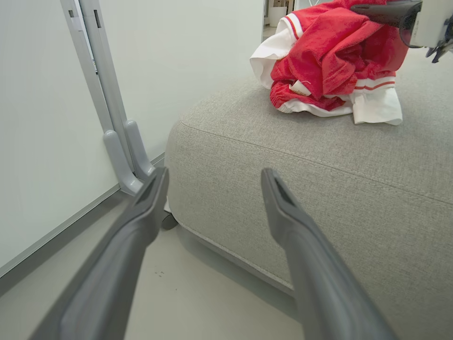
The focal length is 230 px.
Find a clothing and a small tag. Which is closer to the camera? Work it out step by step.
Clothing: at (330, 62), depth ≈ 25.9 cm
Small tag: at (297, 87), depth ≈ 29.9 cm
Depths: 25.9 < 29.9
Closer to the camera: clothing
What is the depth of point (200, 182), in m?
0.380
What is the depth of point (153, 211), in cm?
8.4
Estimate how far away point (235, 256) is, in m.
0.412
